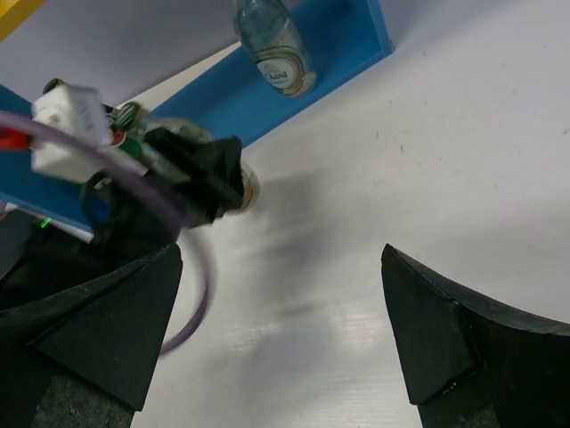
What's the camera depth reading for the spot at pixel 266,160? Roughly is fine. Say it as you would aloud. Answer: forty-seven centimetres
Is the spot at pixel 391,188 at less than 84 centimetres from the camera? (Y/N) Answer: Y
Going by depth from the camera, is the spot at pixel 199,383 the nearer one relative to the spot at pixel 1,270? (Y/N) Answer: N
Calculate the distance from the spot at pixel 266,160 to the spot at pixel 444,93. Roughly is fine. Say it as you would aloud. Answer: twenty-three centimetres
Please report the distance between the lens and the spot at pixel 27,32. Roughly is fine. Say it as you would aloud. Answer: fifty-seven centimetres
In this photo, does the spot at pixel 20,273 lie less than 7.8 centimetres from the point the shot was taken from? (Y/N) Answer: N
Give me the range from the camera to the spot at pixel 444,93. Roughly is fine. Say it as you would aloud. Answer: thirty-eight centimetres
